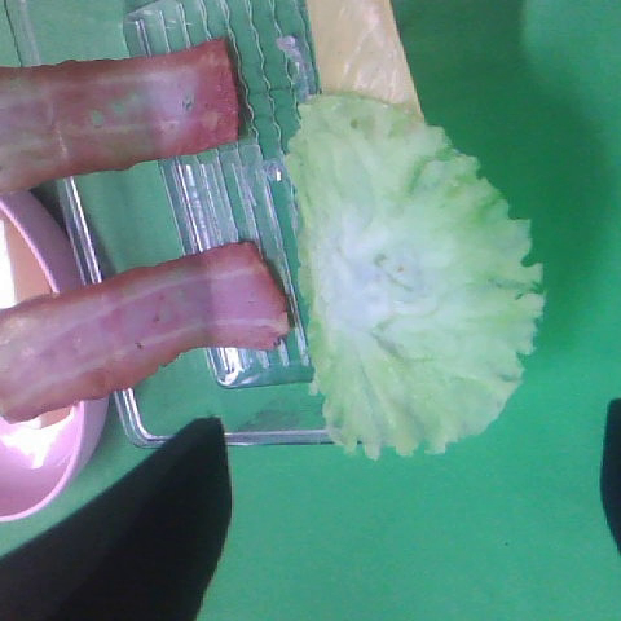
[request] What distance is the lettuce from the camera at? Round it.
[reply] That's 20 cm.
